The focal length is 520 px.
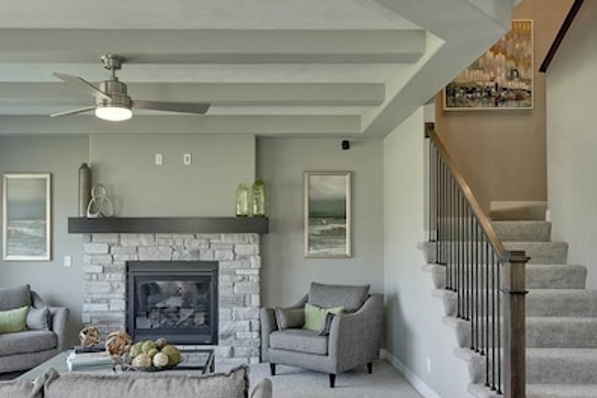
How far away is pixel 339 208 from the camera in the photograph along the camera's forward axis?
19.9 ft

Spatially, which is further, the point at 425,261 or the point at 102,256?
the point at 102,256

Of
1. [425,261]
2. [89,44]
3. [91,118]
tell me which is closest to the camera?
[89,44]

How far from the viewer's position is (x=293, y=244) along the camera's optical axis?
600 cm

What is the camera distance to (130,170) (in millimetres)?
5723

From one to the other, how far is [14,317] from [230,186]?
2583mm

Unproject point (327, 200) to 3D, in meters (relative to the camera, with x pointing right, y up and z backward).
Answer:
(0.33, -0.03, -6.04)

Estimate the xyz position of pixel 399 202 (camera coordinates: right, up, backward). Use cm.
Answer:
(104, -4, -542)

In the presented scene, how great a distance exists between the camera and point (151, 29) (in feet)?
11.0

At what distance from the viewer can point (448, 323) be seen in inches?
152

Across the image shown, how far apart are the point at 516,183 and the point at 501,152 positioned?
1.25ft

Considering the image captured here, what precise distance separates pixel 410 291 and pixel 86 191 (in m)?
3.58

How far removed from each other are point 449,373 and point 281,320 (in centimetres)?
184

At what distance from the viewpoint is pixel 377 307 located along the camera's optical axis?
5150 mm

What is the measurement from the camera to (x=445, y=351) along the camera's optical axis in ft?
13.2

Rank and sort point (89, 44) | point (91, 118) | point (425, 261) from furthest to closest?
1. point (91, 118)
2. point (425, 261)
3. point (89, 44)

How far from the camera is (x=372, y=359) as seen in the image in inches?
201

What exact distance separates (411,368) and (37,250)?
431 cm

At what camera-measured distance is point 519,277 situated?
9.92 feet

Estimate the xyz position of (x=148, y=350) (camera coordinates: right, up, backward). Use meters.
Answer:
(-1.03, -1.04, -3.45)

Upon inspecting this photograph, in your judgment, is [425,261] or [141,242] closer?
[425,261]

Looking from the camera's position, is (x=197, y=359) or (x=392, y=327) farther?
(x=392, y=327)

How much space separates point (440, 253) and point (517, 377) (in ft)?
5.03
